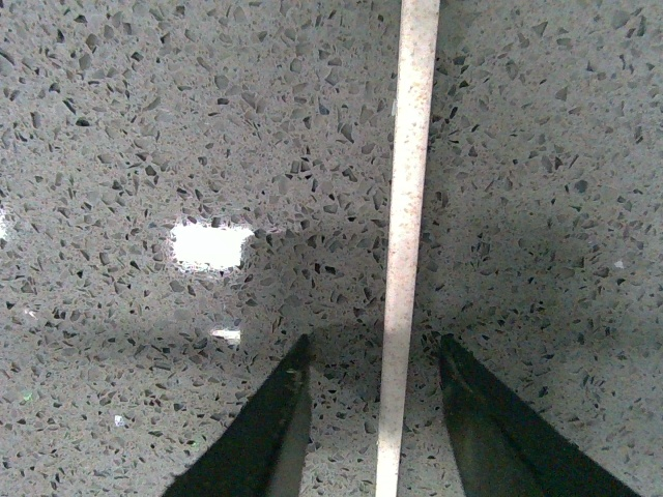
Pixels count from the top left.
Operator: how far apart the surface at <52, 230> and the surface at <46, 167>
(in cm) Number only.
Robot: 1.5
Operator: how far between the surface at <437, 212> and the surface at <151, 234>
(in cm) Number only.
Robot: 6.5
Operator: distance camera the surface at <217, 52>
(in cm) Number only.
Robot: 8.4
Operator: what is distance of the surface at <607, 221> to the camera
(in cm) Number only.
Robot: 9.1
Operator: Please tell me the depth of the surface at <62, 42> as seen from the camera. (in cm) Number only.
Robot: 8.5
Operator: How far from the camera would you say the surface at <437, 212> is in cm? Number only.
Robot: 9.2
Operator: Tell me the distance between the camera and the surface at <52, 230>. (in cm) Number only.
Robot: 9.5
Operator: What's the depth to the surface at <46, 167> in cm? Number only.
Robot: 9.2
